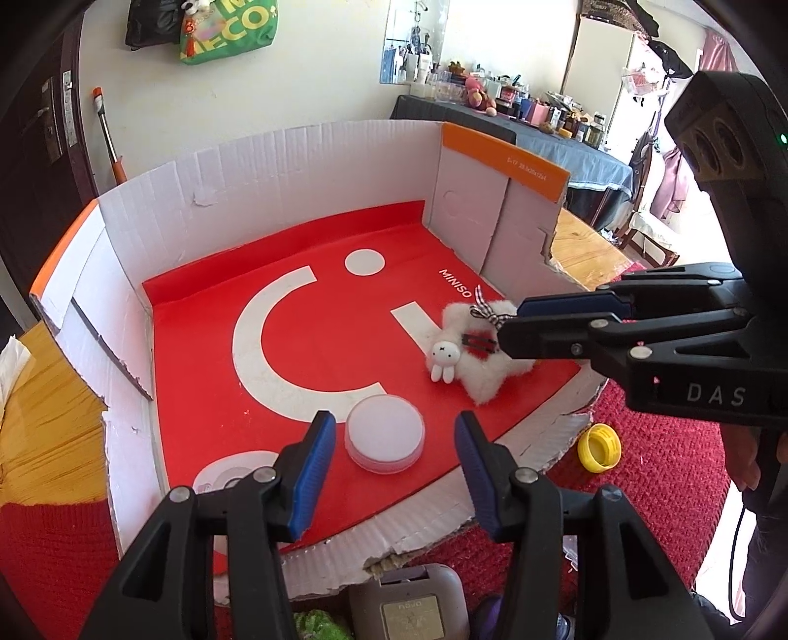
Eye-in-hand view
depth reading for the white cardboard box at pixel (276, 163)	17 cm
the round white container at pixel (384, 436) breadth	4 cm
